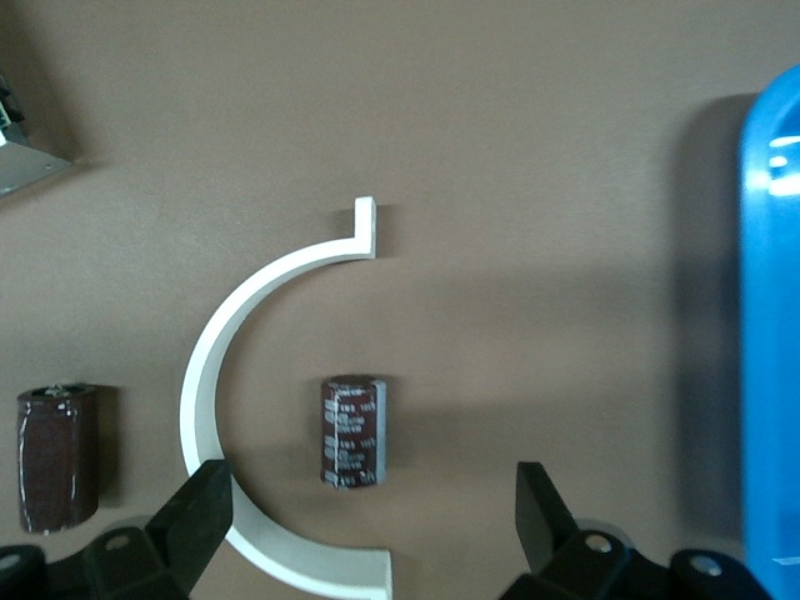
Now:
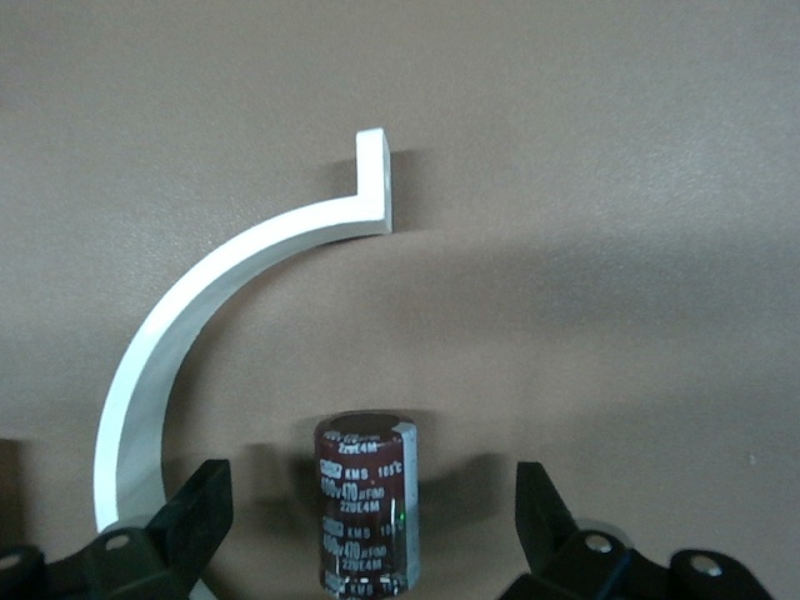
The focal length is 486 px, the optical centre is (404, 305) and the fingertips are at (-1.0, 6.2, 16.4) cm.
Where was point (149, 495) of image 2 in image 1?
[209, 429]
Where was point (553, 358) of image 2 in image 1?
[478, 344]
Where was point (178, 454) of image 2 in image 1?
[226, 401]
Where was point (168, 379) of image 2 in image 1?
[222, 350]
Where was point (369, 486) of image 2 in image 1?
[355, 416]
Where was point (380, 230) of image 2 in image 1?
[368, 257]
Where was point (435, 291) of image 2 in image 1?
[402, 298]
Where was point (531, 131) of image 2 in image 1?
[468, 196]
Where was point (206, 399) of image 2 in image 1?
[247, 363]
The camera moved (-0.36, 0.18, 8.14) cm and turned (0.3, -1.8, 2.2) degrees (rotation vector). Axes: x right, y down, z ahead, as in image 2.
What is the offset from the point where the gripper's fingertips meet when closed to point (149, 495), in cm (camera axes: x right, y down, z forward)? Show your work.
In image 1: (209, 429)
Lens distortion: small
Without the rotation = (209, 429) rotated by (-0.3, 1.8, -2.2) degrees = (231, 437)
Shift in x = 231 - 149 = 82 px
Pixels from centre = 231 - 404 = -173 px
Depth = (focal length · move right - pixels from centre · move ahead) / shift = (486 · (-0.36) - (-173) · 8.14) / 82 = (-174.96 - (-1408.22)) / 82 = 1233.26 / 82 = 15.0 cm
Right of the camera = (x - centre x) · depth / focal length = (149 - 404) · 15.0 / 486 = -7.9 cm
Down from the camera = (y - centre y) · depth / focal length = (495 - 305) · 15.0 / 486 = 5.9 cm
From the fingertips = (right, down, depth) - fingertips = (-7.9, 5.9, 15.0) - (-1.0, 6.2, 16.4) = (-6.9, -0.3, -1.4) cm
Is that point where the fingertips would close? no
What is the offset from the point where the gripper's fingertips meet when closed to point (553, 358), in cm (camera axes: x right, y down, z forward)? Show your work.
In image 1: (478, 344)
Lens distortion: small
Without the rotation = (478, 344) rotated by (-0.3, 1.8, -2.2) degrees = (495, 344)
Shift in x = 495 - 553 = -58 px
Pixels from centre = 495 - 404 = 91 px
Depth = (focal length · move right - pixels from centre · move ahead) / shift = (486 · (-0.36) - 91 · 8.14) / (-58) = (-174.96 - 740.74) / (-58) = -915.7 / (-58) = 15.8 cm
Right of the camera = (x - centre x) · depth / focal length = (553 - 404) · 15.8 / 486 = 4.8 cm
Down from the camera = (y - centre y) · depth / focal length = (358 - 305) · 15.8 / 486 = 1.7 cm
From the fingertips = (right, down, depth) - fingertips = (4.8, 1.7, 15.8) - (-1.0, 6.2, 16.4) = (5.8, -4.5, -0.6) cm
Is that point where the fingertips would close? no
